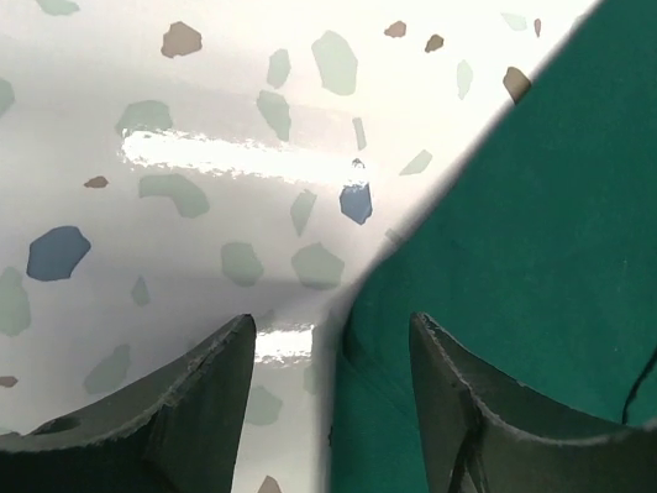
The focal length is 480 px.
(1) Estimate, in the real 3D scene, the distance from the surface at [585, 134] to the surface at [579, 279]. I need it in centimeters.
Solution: 7 cm
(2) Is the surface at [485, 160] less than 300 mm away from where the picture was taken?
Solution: yes
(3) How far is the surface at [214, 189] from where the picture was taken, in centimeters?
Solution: 14 cm
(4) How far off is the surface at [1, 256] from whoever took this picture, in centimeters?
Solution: 12 cm
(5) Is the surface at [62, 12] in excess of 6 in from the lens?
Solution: no
